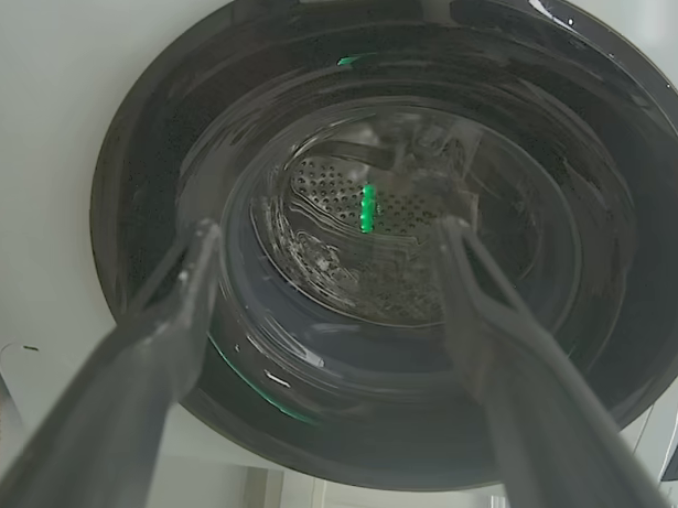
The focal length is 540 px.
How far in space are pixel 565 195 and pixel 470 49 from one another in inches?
5.55

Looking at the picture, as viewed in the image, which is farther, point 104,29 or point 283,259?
point 283,259

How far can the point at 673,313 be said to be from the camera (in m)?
0.424

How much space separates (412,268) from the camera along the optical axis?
51.8 centimetres

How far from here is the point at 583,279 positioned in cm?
44.6

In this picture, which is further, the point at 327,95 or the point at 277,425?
the point at 277,425

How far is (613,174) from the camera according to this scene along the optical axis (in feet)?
1.232

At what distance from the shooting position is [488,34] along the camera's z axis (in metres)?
0.324

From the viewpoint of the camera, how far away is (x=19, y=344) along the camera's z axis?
0.616 metres

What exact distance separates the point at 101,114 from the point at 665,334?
0.483 metres

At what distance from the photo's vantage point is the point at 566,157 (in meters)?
0.381

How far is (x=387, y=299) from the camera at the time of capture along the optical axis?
545mm

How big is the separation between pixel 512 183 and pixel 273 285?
25.1cm

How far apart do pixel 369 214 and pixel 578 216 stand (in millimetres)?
176

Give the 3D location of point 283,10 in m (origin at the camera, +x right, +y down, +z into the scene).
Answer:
(-0.035, -0.153, 0.326)

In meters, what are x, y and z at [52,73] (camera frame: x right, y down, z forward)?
(-0.225, -0.142, 0.411)

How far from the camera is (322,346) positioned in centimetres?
56.2

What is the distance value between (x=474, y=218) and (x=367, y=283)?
0.130 metres

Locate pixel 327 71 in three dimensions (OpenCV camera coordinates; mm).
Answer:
(-8, -125, 360)

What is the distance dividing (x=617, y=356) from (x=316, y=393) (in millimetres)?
277
